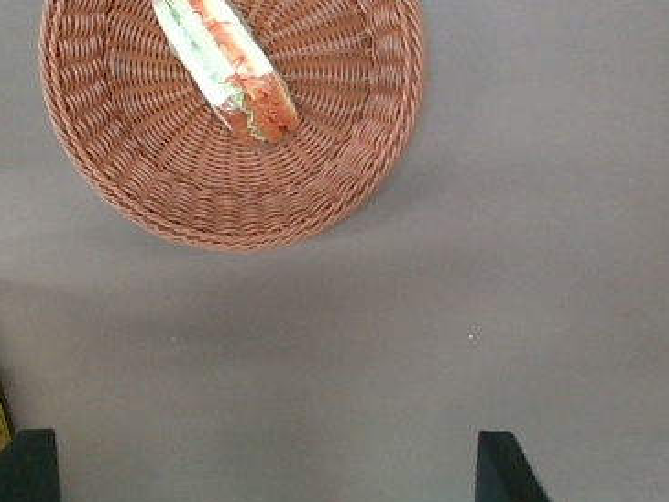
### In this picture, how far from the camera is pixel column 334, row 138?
Around 0.590 m.

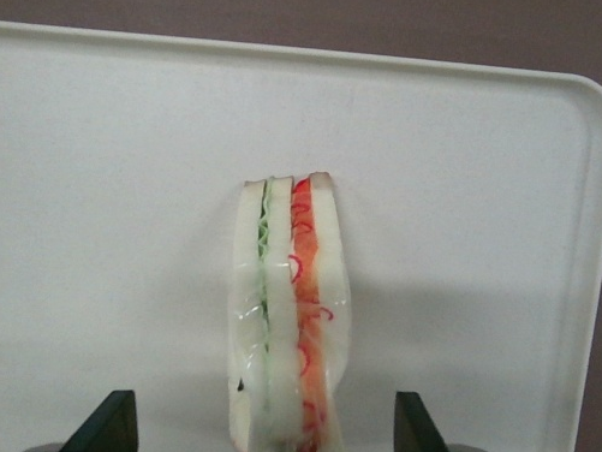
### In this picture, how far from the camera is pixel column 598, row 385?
Around 0.266 m.

